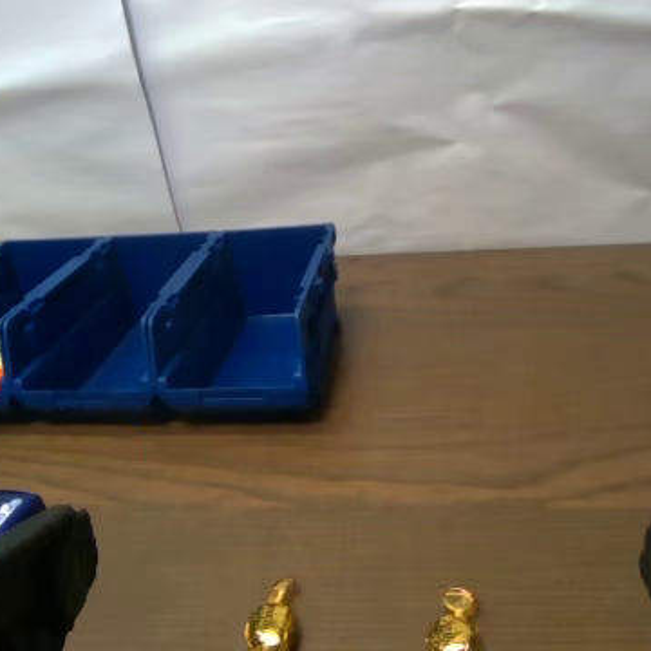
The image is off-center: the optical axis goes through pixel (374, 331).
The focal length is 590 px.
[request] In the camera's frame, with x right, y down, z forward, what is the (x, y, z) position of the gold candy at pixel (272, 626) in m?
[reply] -0.044, 0.127, 0.253
